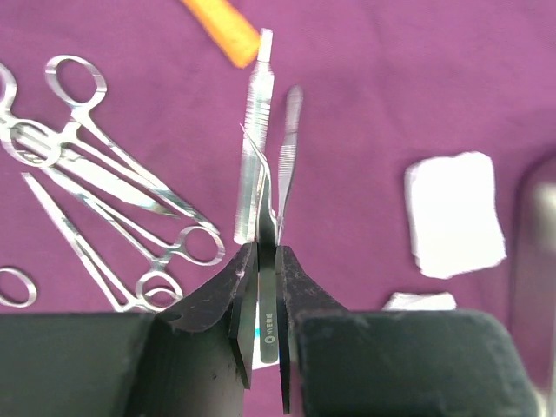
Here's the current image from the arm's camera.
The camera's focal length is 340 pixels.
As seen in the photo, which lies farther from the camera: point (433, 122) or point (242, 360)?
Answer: point (433, 122)
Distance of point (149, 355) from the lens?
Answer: 3.5 cm
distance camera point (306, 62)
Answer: 18.8 cm
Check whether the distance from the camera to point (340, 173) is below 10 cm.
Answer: no
